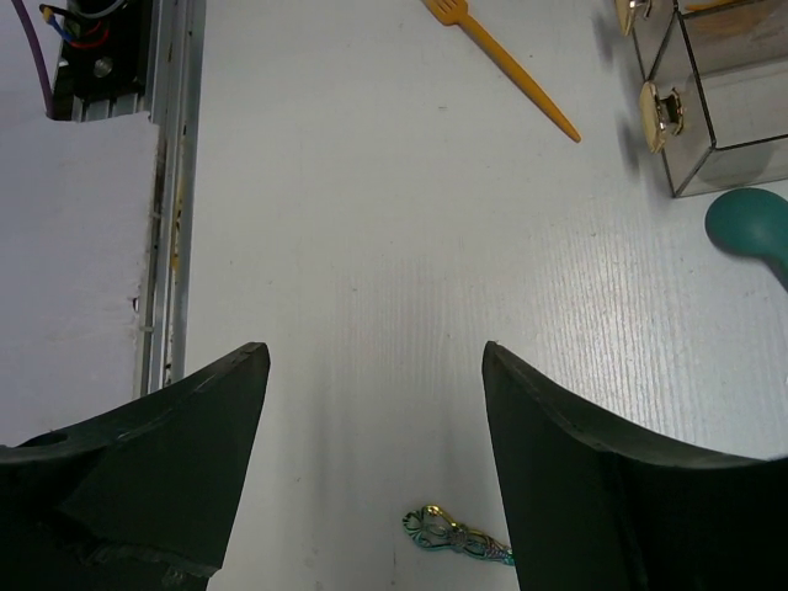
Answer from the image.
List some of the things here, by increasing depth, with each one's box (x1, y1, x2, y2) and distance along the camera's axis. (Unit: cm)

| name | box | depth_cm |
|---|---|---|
| teal spoon | [706, 188, 788, 289] | 26.8 |
| clear glass box | [639, 0, 788, 196] | 29.8 |

